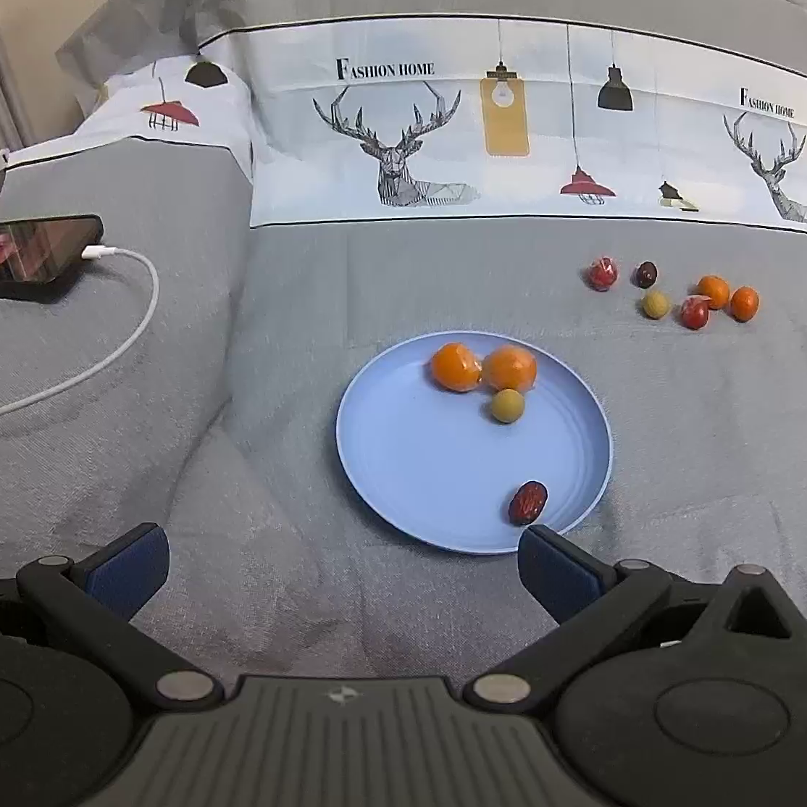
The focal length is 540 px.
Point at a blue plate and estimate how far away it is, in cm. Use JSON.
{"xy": [425, 452], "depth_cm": 38.7}
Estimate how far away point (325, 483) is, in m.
0.38
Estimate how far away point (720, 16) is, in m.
0.49
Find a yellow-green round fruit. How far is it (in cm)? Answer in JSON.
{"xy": [506, 409], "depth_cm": 38.9}
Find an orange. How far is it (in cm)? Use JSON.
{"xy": [453, 364], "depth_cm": 41.0}
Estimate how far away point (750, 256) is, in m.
0.53
